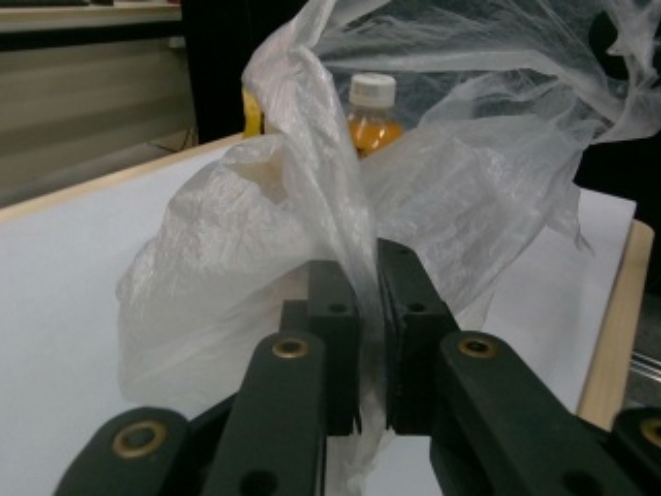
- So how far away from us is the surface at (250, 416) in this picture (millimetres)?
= 56
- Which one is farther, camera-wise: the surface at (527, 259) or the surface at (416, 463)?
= surface at (527, 259)
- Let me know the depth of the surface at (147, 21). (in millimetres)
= 1269
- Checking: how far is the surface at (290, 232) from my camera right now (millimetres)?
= 117
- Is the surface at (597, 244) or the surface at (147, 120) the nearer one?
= surface at (597, 244)
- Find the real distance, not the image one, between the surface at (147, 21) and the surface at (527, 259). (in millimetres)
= 1285
